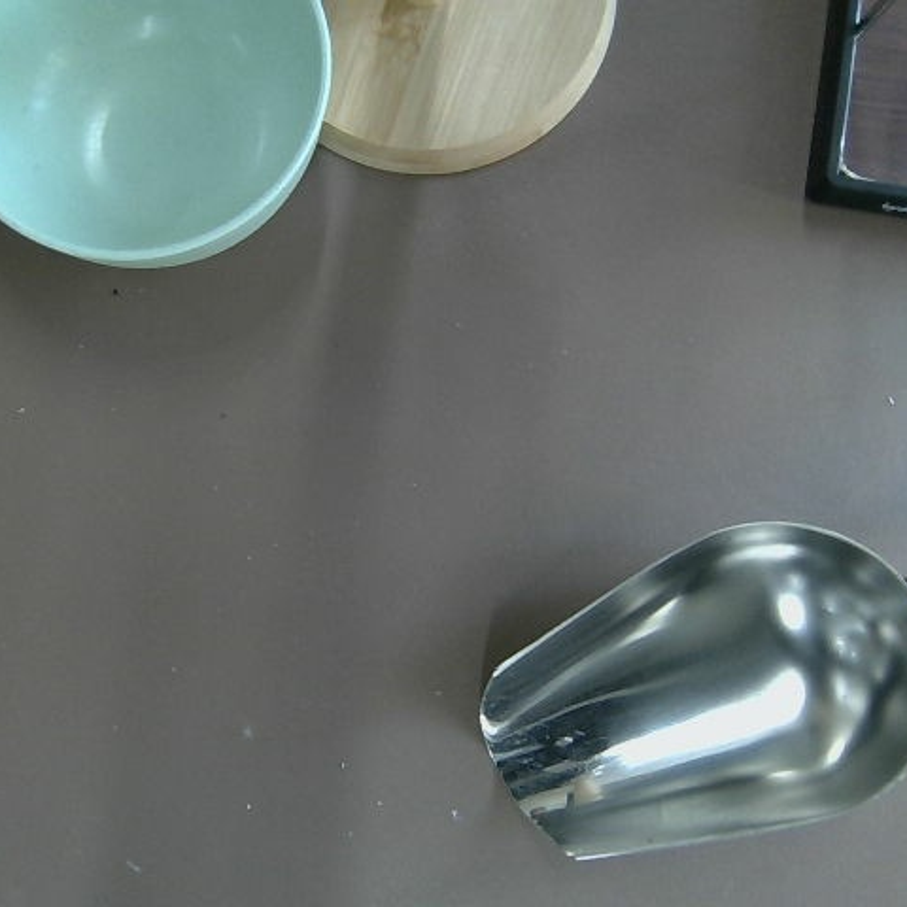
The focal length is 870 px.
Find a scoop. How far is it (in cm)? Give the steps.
Pixel: (715, 690)
Edge pixels: (716, 531), (766, 831)
Span in the image = sqrt((766 - 716)^2 + (831 - 531)^2) = 304 px
Actual span: about 10.2 cm
Depth = focal length * actual span / span in the image = 870 * 10.2 / 304 = 29.2 cm
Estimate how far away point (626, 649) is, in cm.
30.9
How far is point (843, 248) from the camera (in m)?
0.339
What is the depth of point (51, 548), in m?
0.333
